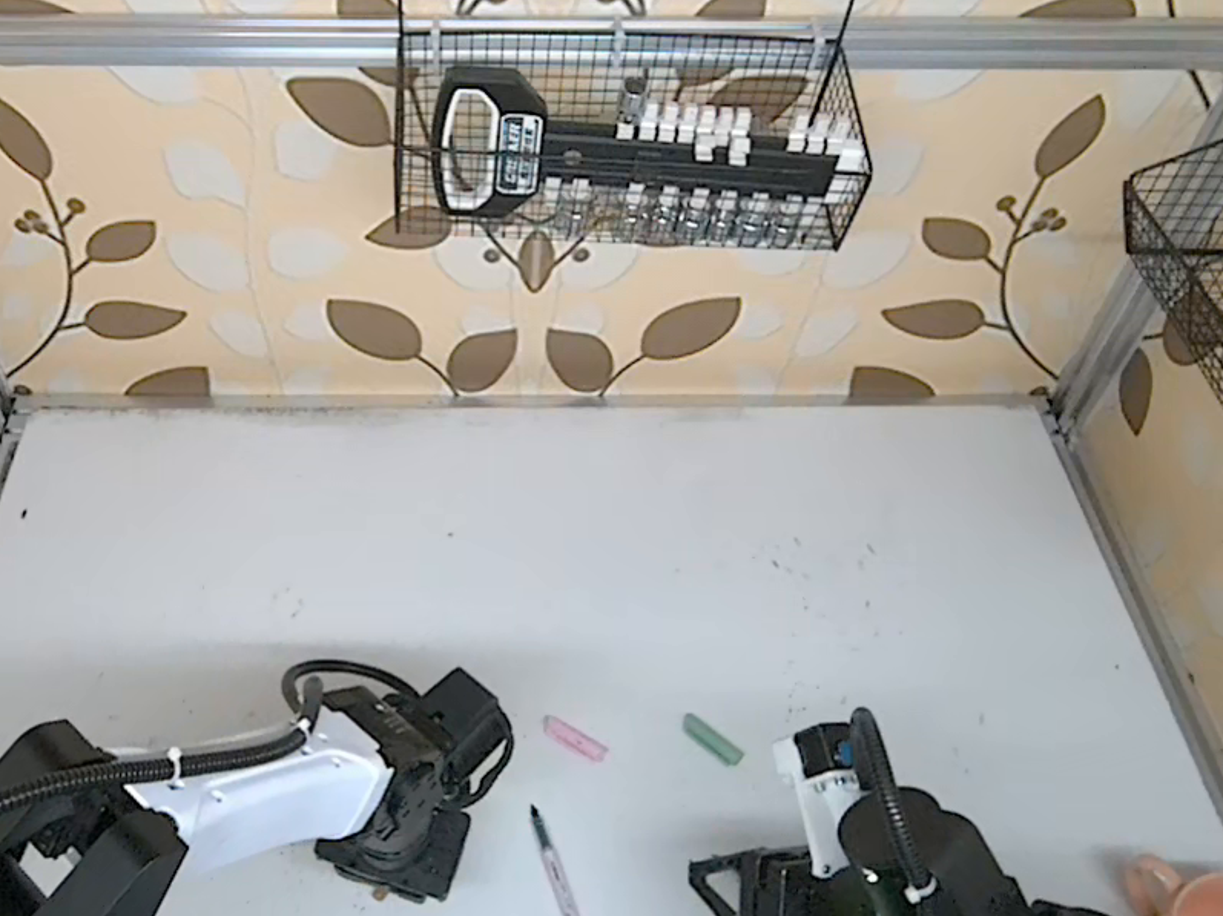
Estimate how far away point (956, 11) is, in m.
0.92
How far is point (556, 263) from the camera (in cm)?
112.5
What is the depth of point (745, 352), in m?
1.20
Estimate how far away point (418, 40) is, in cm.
91.1
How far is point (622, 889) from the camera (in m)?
0.88
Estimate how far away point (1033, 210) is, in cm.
106.9
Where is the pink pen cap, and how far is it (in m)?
(570, 735), 0.966 m
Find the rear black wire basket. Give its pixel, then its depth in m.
(530, 115), 0.825 m
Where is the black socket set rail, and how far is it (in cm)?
(496, 144), 84.7 cm
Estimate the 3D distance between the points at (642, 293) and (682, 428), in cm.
15.4
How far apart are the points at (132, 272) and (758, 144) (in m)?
0.63
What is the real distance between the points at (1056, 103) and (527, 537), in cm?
60.6
